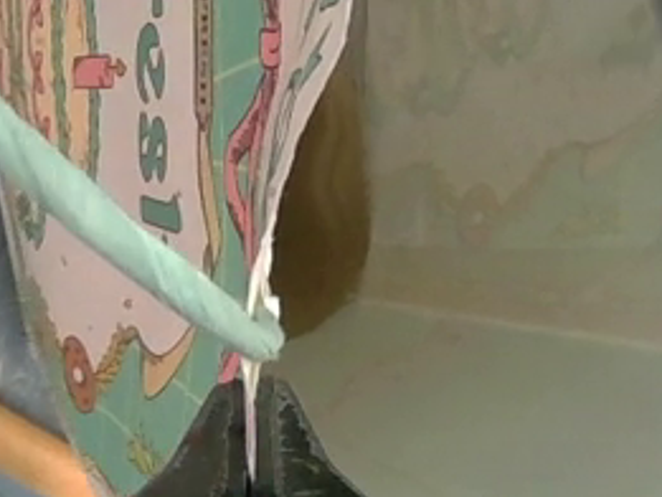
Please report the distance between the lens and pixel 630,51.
Roughly 8.6 inches.
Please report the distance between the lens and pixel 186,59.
Roughly 6.6 inches.
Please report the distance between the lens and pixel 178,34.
Roughly 6.7 inches.
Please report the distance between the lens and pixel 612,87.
Roughly 8.9 inches.
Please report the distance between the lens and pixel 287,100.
Roughly 5.2 inches.
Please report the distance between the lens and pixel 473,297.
Roughly 10.5 inches.
